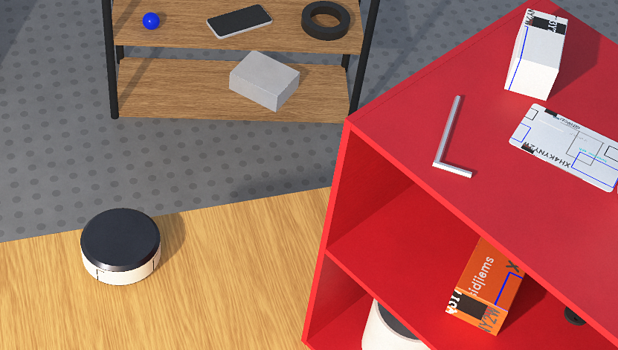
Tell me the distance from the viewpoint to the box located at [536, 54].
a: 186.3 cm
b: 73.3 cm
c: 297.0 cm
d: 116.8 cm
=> b: 73.3 cm
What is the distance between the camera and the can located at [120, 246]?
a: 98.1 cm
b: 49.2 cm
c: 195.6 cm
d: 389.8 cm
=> a: 98.1 cm
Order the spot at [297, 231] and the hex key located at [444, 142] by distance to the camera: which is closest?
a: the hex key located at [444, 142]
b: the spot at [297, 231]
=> a: the hex key located at [444, 142]
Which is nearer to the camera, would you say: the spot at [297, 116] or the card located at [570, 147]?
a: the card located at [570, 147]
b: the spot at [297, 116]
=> a: the card located at [570, 147]
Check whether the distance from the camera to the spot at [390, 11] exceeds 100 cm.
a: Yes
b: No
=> a: Yes
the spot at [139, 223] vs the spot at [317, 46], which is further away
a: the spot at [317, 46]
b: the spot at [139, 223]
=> a: the spot at [317, 46]
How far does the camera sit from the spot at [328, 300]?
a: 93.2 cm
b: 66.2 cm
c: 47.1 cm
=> a: 93.2 cm
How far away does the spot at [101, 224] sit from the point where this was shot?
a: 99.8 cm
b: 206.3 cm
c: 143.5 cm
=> a: 99.8 cm
